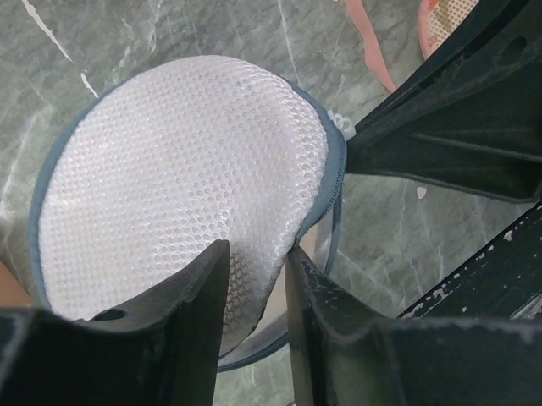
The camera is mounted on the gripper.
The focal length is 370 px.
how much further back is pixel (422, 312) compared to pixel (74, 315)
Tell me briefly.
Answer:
Something like 5.8 inches.
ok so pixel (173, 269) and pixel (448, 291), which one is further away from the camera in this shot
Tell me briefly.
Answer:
Pixel (448, 291).
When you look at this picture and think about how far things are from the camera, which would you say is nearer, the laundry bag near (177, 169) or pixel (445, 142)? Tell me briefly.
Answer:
Pixel (445, 142) is closer to the camera.
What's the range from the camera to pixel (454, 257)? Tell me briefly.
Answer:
Looks like 12.4 inches.
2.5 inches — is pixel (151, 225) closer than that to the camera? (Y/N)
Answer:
N
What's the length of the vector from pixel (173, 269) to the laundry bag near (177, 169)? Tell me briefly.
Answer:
Approximately 1.7 inches.
